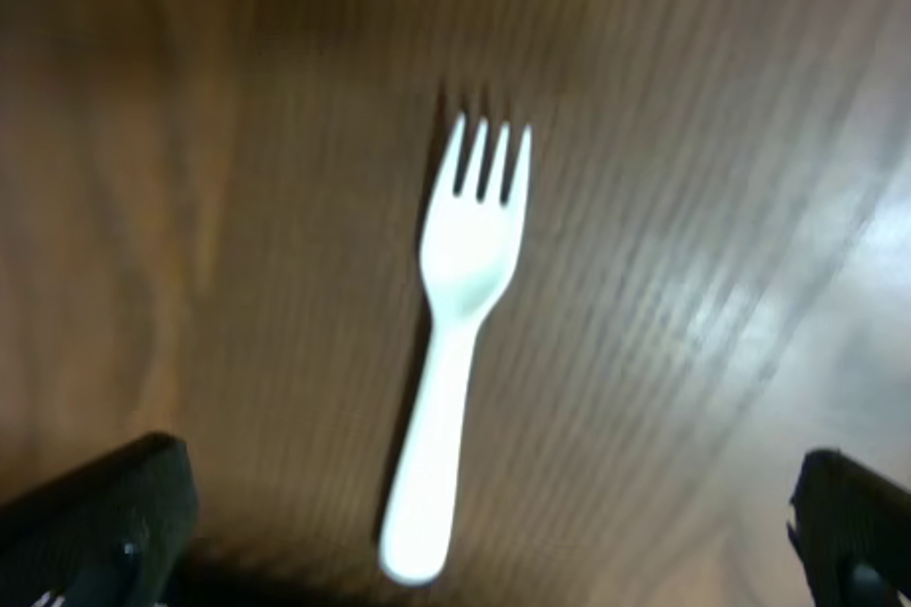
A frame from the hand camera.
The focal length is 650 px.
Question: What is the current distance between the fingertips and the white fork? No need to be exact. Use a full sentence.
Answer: The gap between the jaw tips and the white fork is about 9 cm.

